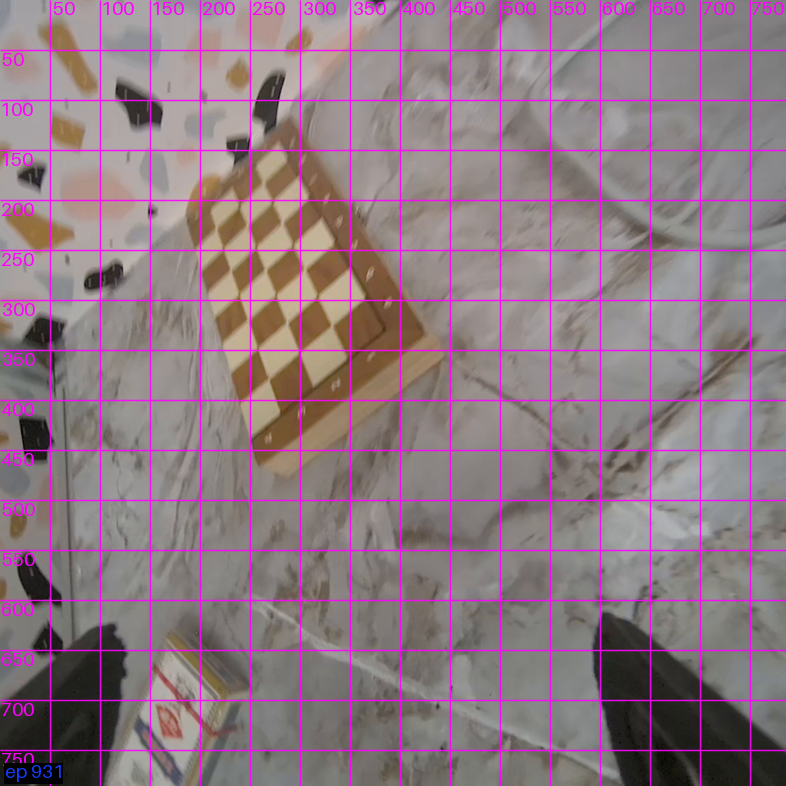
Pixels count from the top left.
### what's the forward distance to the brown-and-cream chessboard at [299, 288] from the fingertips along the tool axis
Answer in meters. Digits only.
0.225

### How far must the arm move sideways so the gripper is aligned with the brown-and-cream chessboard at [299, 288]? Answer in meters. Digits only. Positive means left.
0.038

